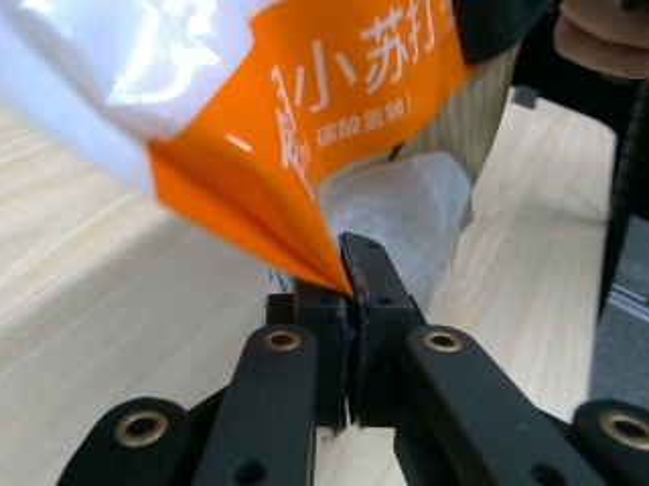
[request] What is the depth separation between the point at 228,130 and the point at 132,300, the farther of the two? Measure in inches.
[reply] 4.6
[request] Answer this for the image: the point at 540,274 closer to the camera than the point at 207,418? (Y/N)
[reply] N
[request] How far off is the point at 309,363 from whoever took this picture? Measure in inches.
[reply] 2.6
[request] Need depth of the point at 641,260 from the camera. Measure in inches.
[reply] 55.3
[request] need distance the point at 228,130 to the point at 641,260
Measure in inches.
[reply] 65.6
